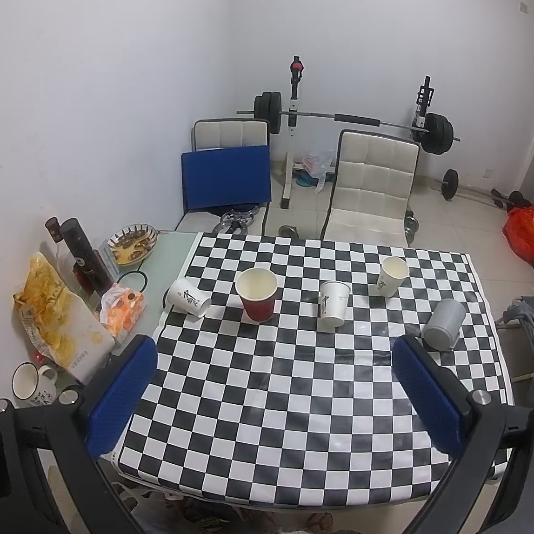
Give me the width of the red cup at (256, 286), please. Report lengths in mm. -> about 83 millimeters
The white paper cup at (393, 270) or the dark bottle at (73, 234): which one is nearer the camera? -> the dark bottle
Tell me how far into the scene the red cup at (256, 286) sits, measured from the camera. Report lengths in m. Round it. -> about 0.61 meters
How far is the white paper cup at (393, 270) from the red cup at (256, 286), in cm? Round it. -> about 34 centimeters
